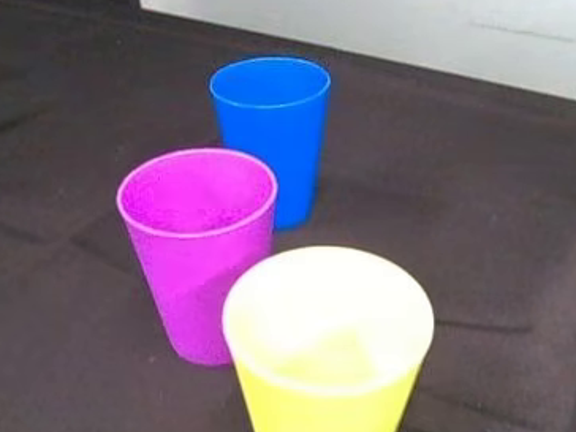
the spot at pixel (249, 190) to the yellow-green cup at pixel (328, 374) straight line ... 9.0 centimeters
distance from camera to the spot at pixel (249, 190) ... 27.5 centimeters
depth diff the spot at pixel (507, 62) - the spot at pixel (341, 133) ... 31.2 centimeters
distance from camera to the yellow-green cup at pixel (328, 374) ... 22.8 centimeters
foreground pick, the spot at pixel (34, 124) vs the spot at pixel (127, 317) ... The spot at pixel (127, 317)
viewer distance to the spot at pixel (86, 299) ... 31.6 centimeters
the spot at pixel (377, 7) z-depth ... 83.6 centimeters
